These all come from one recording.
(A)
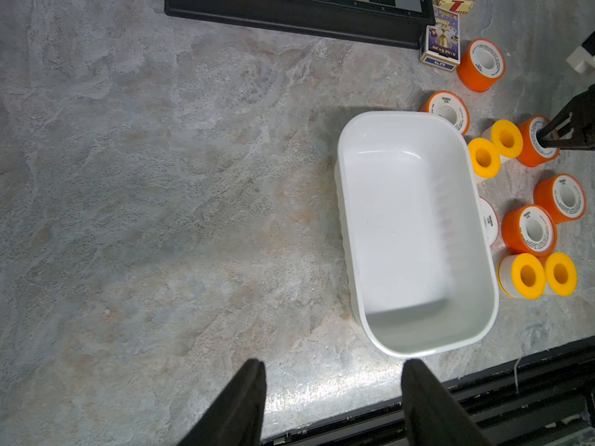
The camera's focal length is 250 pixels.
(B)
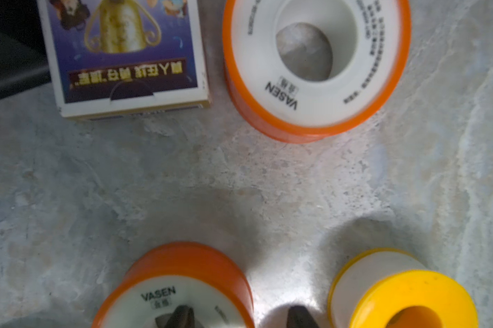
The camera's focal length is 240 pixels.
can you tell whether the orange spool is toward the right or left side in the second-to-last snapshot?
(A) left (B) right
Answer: (B)
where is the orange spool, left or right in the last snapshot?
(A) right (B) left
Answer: (A)
